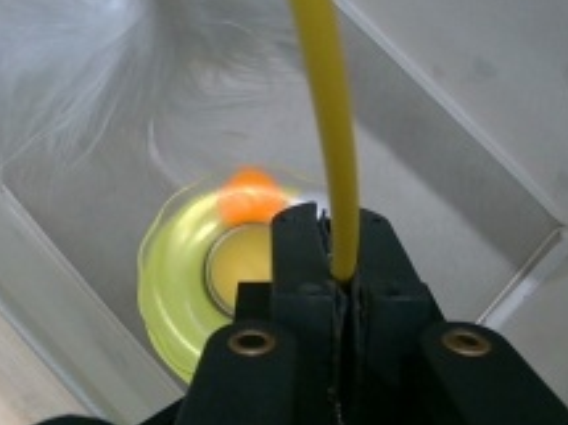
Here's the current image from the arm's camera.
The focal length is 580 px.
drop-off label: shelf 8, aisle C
<question>From where this photo was taken, how far away is the spot located at 43,46 in cm? Round it.</question>
<answer>The spot located at 43,46 sits 40 centimetres from the camera.</answer>
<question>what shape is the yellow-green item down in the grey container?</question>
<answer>round, with a wavy rim</answer>
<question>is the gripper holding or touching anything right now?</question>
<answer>Yes, it's holding a thin yellow rod between its black jaws.</answer>
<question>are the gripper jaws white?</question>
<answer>no, they're black</answer>
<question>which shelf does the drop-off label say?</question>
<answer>shelf 8</answer>
